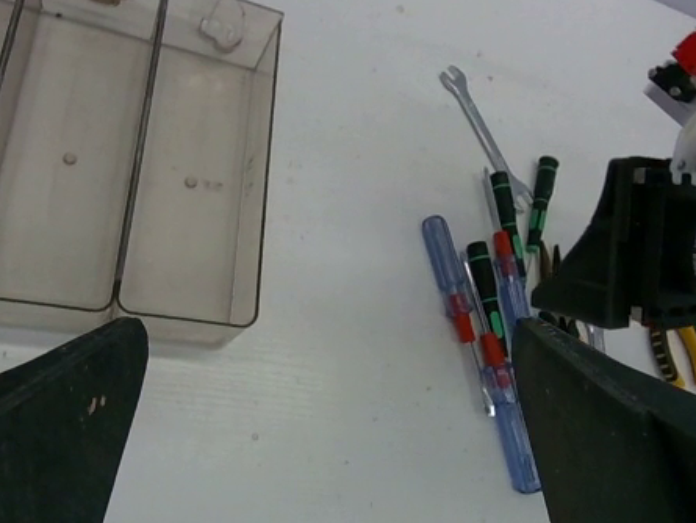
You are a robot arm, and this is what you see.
[request] What is the true 3D distance from the containers at (260, 158) to the spot at pixel (629, 60), in m?
[reply] around 0.483 m
[request] distance the spot at pixel (222, 188) and the spot at pixel (523, 3)
(Unit: m)
[reply] around 0.401 m
[request] Estimate the distance from the camera to the containers at (260, 158). (Unit: m)
[reply] around 0.414 m
[request] Please report the distance between the lens and the spot at pixel (665, 68). (Unit: m)
[reply] around 0.333 m
